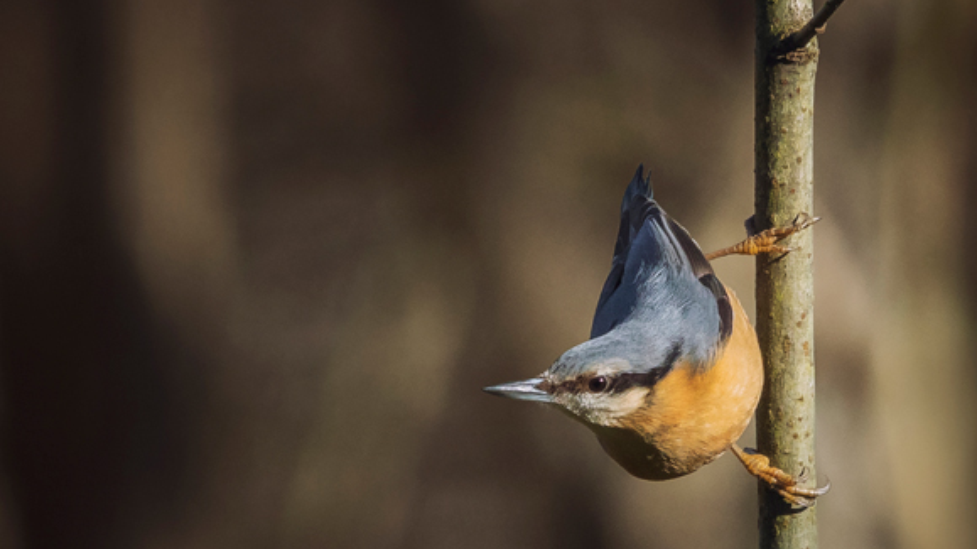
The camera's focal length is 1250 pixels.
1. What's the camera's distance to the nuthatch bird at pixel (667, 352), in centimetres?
33.1
